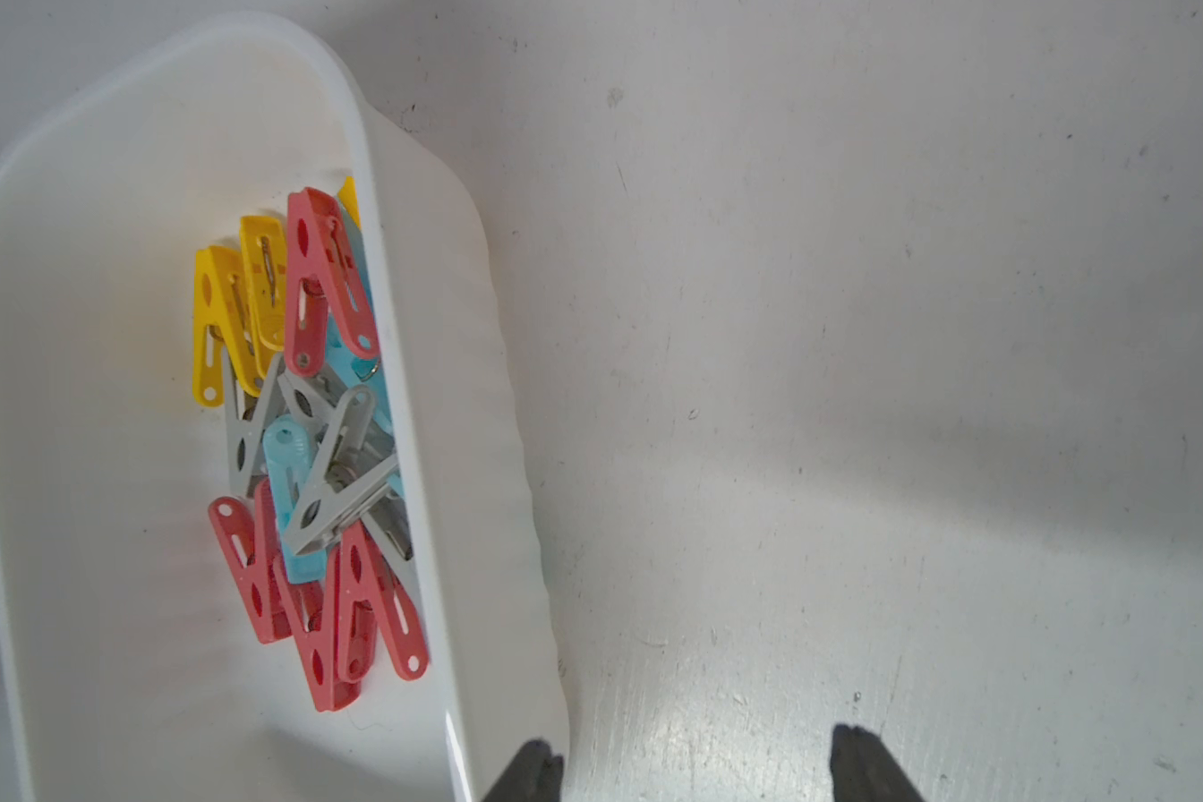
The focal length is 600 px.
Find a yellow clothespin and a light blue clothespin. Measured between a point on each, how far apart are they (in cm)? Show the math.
Yellow clothespin: pixel (260, 228), depth ≈ 21.3 cm
Light blue clothespin: pixel (289, 452), depth ≈ 19.7 cm
Offset in the image plane ≈ 7.5 cm
Depth offset = 21.3 − 19.7 = 1.6 cm
Total distance = √(offset in the image plane² + depth offset²) = √(7.5² + 1.6²) = 7.7 cm
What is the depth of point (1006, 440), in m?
0.152
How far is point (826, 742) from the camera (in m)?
0.166
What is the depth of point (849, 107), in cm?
16.3
